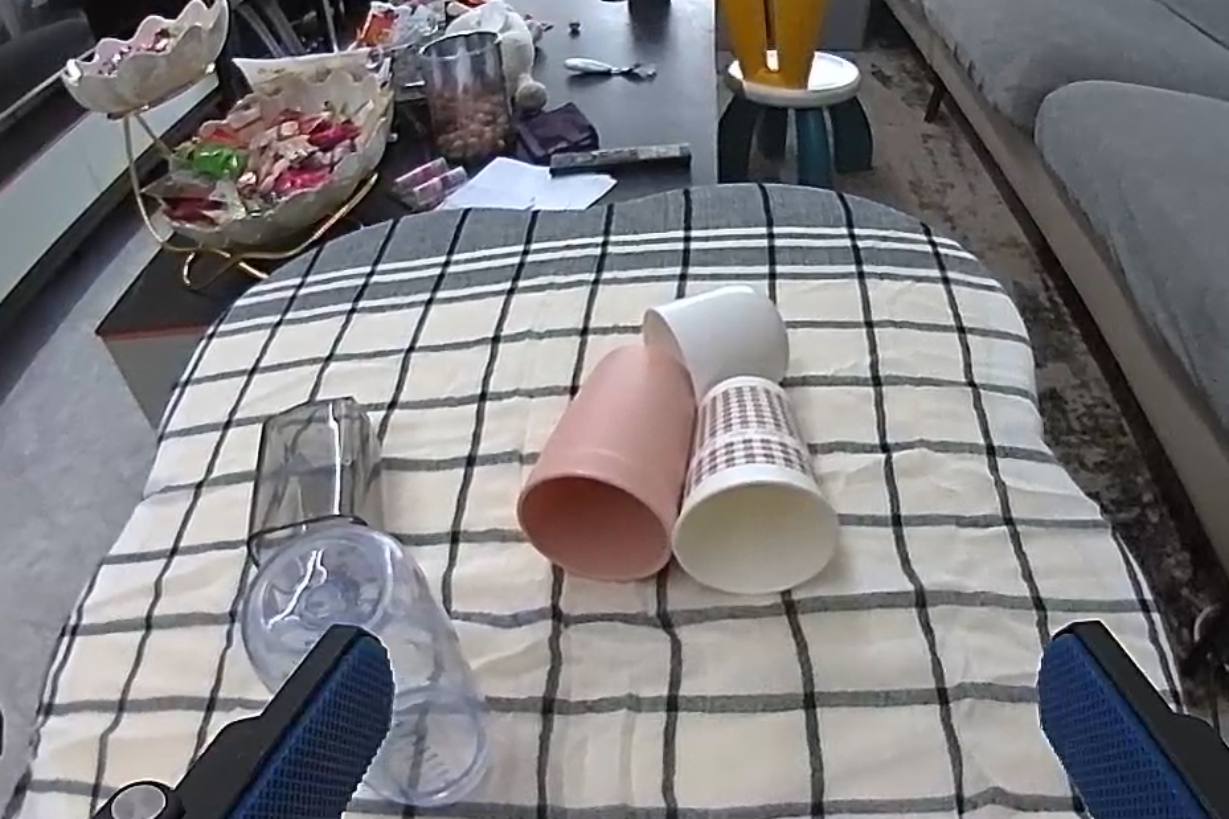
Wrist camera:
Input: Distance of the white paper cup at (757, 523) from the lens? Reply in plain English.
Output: Close to 354 mm.
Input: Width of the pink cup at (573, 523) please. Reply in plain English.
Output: That'd be about 64 mm.
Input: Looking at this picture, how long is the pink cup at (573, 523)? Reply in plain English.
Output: Probably 120 mm.
